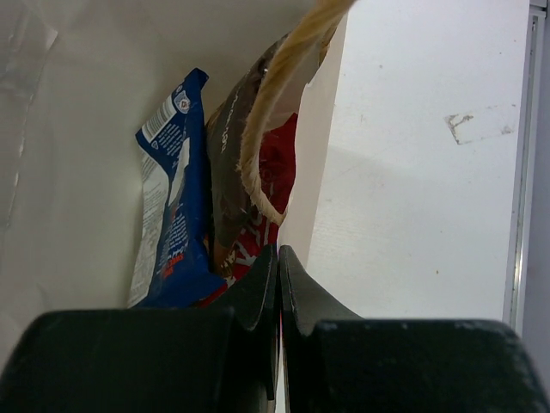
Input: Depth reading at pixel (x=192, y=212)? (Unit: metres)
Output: That's 0.209 m.
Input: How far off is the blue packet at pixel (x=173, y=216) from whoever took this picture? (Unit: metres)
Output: It's about 0.229 m away.
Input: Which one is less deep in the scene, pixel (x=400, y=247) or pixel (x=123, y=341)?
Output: Pixel (x=123, y=341) is closer to the camera.
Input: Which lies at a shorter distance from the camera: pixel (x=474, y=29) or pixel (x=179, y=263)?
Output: Pixel (x=179, y=263) is nearer the lens.
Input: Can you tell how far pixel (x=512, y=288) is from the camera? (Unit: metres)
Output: Approximately 0.444 m.
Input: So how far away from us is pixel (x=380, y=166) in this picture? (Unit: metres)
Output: I'd say 0.457 m.
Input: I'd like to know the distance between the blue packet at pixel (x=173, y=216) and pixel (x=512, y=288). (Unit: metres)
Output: Around 0.448 m.
